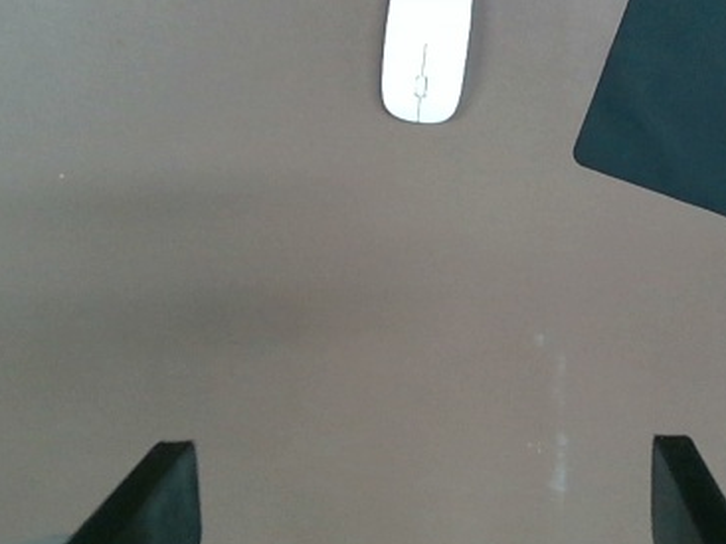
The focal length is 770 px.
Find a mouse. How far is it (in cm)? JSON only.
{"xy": [428, 6], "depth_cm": 54.8}
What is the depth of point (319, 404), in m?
0.598
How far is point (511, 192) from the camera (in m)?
0.578
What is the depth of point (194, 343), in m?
0.588
